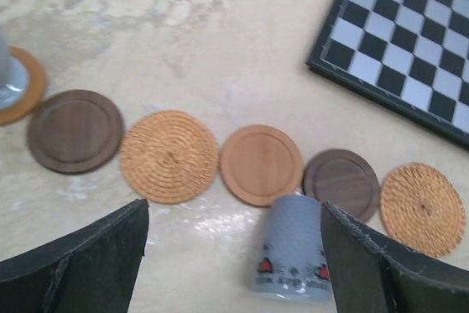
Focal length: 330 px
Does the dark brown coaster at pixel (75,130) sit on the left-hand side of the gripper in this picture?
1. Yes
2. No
1

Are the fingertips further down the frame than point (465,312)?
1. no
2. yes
1

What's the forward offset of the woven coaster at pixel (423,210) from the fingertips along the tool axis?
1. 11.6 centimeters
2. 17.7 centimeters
1

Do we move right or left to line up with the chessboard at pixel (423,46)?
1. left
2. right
2

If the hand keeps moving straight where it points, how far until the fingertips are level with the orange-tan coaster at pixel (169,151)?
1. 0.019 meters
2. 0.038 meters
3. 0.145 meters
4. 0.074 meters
3

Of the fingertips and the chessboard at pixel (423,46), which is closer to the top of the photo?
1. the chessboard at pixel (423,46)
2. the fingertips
1

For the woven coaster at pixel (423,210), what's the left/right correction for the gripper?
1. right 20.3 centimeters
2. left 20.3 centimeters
1

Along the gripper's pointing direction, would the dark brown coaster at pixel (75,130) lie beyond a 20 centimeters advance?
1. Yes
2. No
2

